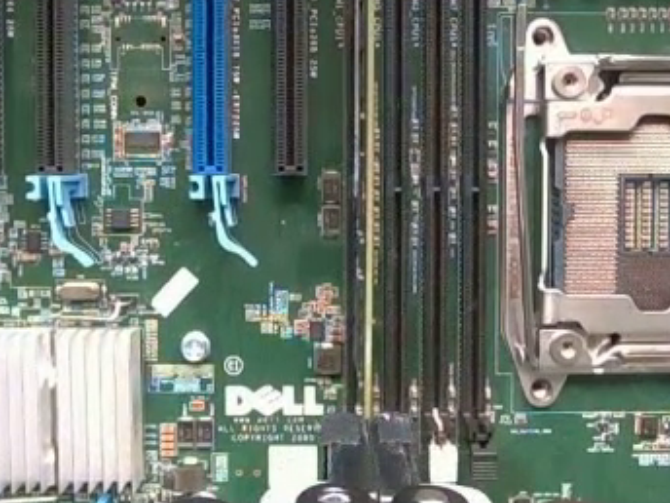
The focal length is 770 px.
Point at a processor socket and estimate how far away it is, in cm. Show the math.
Pixel: (643, 236)
Edges: (647, 57), (647, 373)
Apparent size = 373 - 57 = 316 px
Actual size ~ 8.3 cm
Distance from the camera = focal length * actual size / apparent size = 770 * 8.3 / 316 = 20.2 cm
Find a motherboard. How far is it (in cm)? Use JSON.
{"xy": [363, 86], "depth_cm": 20.2}
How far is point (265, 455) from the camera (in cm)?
20.6
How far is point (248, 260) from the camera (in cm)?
19.0
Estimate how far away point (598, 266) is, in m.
0.20
